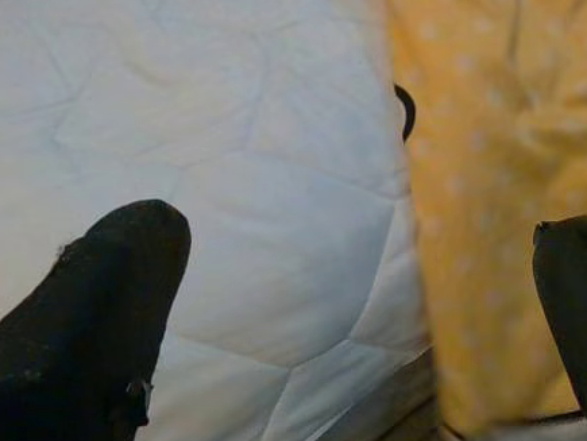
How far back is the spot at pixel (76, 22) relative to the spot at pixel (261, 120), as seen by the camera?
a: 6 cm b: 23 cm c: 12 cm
a
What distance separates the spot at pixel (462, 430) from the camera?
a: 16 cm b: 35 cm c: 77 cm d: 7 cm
b
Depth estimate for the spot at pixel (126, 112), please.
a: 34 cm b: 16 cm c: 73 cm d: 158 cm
a
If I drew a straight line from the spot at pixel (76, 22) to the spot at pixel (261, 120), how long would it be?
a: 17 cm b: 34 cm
a
